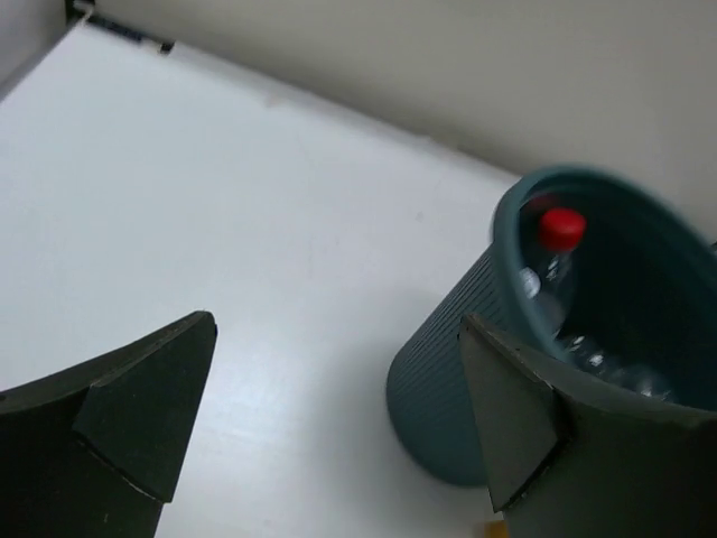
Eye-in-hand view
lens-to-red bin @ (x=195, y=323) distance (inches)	Not in this picture.
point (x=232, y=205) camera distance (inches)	20.4
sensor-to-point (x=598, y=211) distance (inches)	14.0
